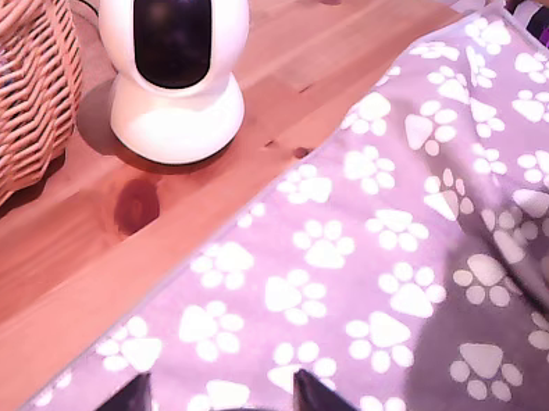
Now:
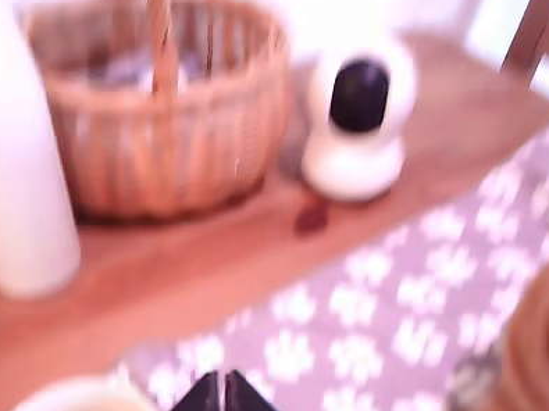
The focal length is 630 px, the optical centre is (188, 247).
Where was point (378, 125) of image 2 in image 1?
[206, 65]
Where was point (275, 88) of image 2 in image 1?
[47, 24]
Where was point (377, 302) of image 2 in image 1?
[241, 318]
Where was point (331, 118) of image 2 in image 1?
[138, 64]
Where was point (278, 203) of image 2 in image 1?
[89, 183]
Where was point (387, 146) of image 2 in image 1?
[221, 89]
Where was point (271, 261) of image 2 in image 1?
[90, 280]
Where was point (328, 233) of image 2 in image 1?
[162, 222]
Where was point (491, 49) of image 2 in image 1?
out of view
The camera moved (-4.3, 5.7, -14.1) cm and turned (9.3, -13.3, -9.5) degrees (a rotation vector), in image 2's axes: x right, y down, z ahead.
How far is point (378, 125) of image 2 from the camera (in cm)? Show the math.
Same point in image 1: (206, 65)
Lens distortion: small
Without the rotation = (206, 65) rotated by (-9.3, 13.3, 9.5) degrees = (375, 185)
Parallax in y = 185 - 125 = 60 px
Pixels from centre = 185 - 247 = -62 px
Depth = (focal length * move down - pixels from centre * move ahead) / parallax = (630 * 5.7 - (-62) * (-14.1)) / 60 = (3591 - 874.2) / 60 = 2716.8 / 60 = 45.3 cm
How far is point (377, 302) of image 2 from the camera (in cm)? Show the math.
Same point in image 1: (241, 318)
Lens distortion: small
Without the rotation = (241, 318) rotated by (-9.3, 13.3, 9.5) degrees = (375, 452)
Parallax in y = 452 - 302 = 150 px
Pixels from centre = 452 - 247 = 205 px
Depth = (focal length * move down - pixels from centre * move ahead) / parallax = (630 * 5.7 - 205 * (-14.1)) / 150 = (3591 - (-2890.5)) / 150 = 6481.5 / 150 = 43.2 cm
